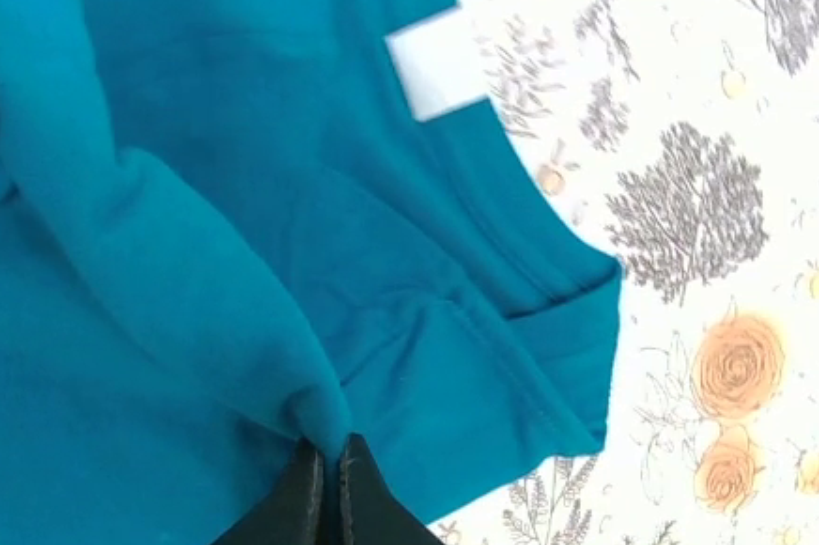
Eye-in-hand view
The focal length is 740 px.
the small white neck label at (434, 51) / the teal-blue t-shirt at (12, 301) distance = 0.14m.
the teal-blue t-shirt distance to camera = 0.19m.
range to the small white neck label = 0.22m.
